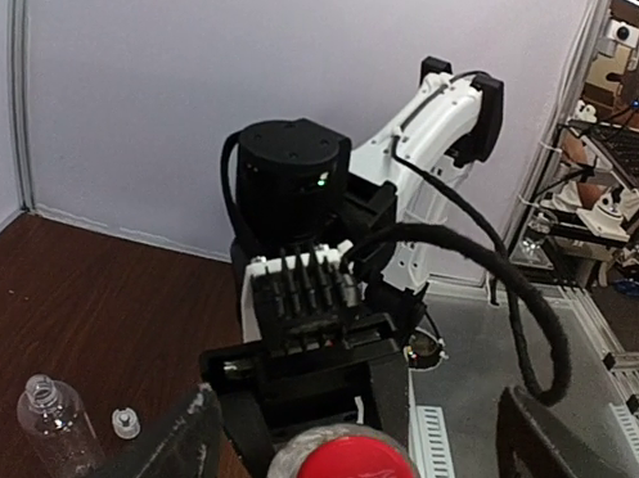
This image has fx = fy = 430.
Q1. For the red cap at pixel 350,458 to reach the bottle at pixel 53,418, which depth direction relative to the camera is needed: farther or closer?
A1. farther

Q2. The red cap at pixel 350,458 is where the bottle has to end up. Which way does it move, left or right?
A2. right

